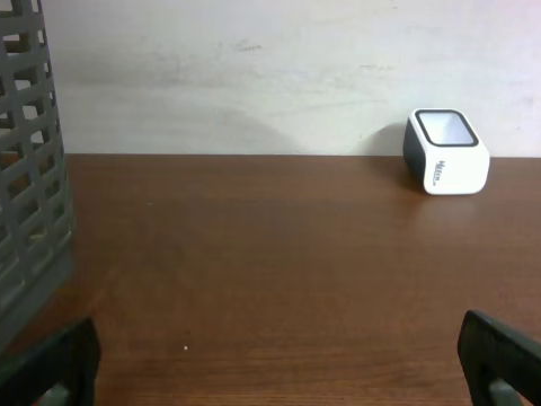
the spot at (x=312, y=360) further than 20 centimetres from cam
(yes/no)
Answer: yes
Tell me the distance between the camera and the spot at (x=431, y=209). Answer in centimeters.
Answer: 47.8
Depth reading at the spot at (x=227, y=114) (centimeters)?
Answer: 60.2
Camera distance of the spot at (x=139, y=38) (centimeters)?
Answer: 54.8
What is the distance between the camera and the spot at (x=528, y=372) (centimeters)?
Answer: 6.8
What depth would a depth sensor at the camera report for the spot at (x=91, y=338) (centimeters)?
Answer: 9.5
